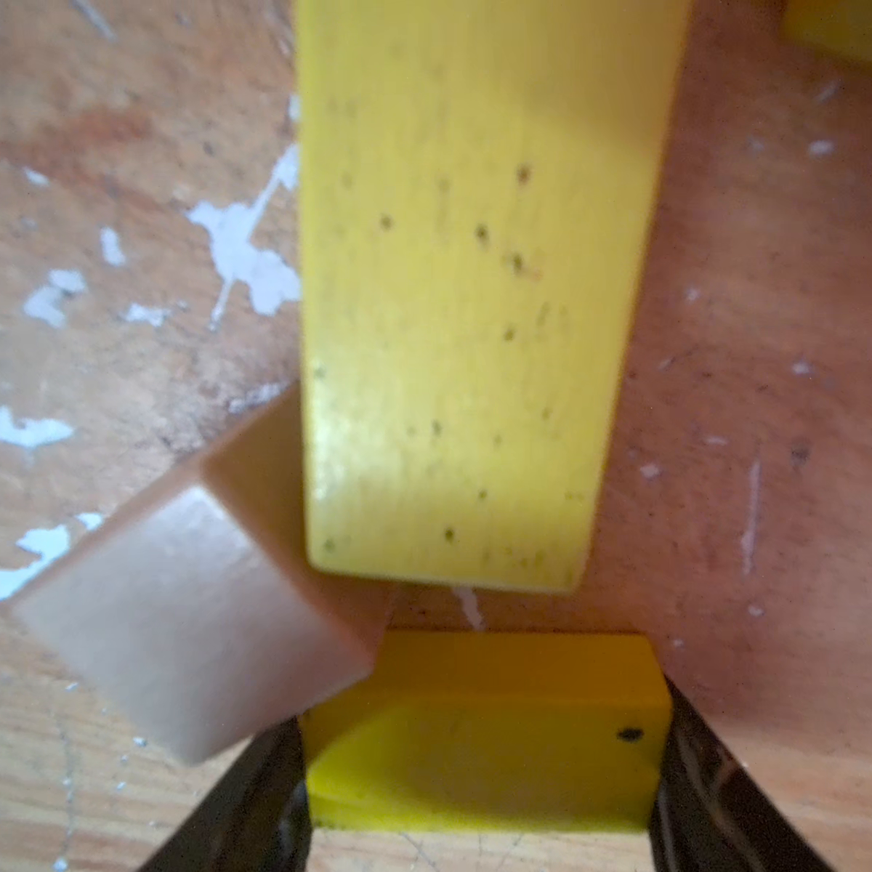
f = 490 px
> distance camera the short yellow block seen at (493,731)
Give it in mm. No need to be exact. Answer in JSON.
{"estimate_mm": 80}
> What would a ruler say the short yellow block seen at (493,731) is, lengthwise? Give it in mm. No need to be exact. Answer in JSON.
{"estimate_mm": 60}
